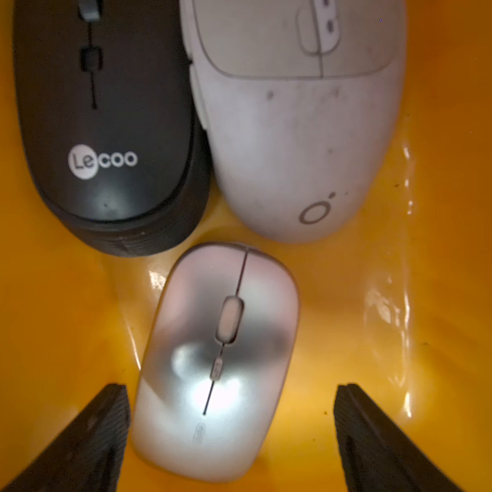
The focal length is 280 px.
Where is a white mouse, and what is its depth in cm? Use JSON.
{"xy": [299, 58], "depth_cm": 7.2}
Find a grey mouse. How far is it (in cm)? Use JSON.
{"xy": [215, 362], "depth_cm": 11.5}
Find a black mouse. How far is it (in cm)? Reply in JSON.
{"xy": [115, 145], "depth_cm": 8.8}
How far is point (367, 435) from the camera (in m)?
0.075
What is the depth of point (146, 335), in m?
0.136
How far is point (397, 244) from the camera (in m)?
0.125
